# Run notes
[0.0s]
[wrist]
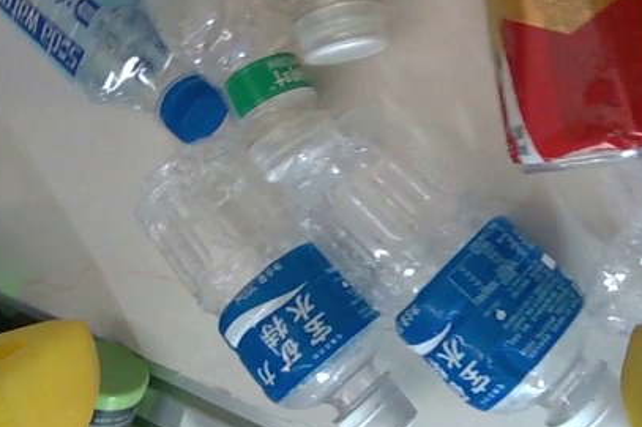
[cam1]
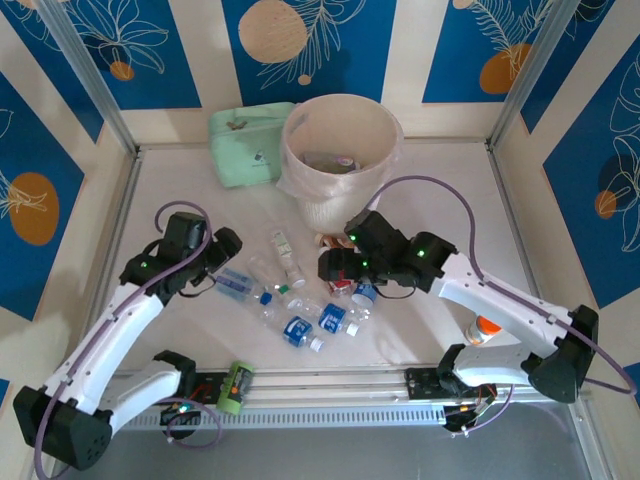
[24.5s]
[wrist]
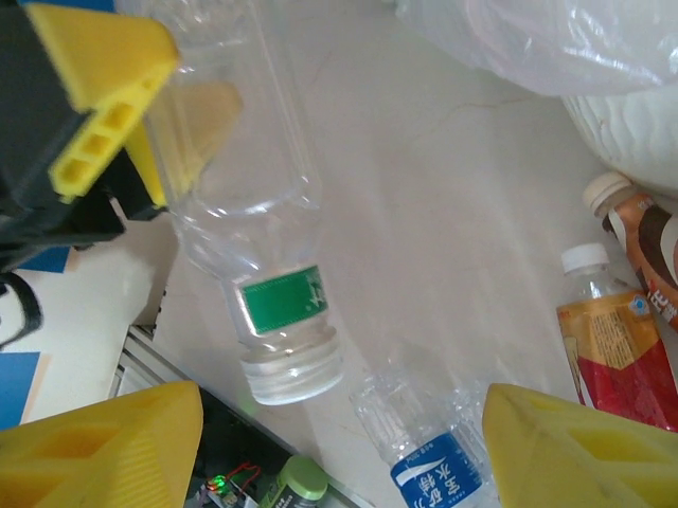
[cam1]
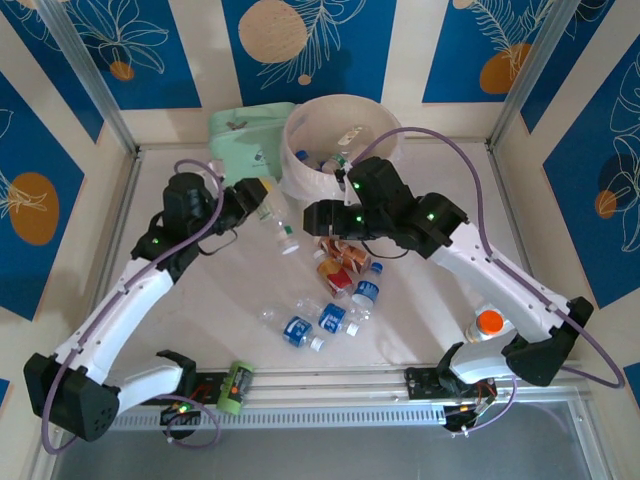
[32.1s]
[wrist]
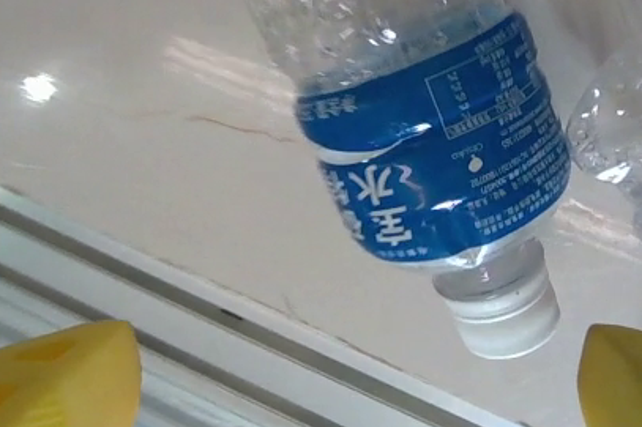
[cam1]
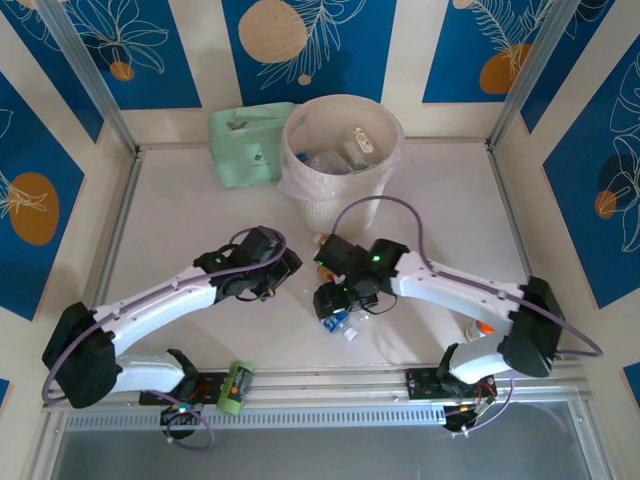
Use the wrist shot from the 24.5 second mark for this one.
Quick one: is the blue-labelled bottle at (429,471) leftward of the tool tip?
no

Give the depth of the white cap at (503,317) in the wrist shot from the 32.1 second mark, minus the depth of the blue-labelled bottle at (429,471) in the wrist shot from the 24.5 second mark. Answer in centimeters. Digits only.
-15.8

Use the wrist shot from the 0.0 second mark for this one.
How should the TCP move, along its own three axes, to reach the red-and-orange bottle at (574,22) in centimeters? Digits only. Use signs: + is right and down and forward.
+7.1, -1.3, +13.0

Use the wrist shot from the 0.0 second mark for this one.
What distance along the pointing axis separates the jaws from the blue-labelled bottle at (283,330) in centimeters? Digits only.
12.4

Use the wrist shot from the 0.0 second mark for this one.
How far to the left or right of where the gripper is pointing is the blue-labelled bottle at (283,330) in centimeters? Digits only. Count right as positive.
-3.1

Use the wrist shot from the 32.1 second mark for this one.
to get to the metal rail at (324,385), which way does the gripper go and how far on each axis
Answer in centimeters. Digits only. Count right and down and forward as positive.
-1.3, +12.7, +10.5

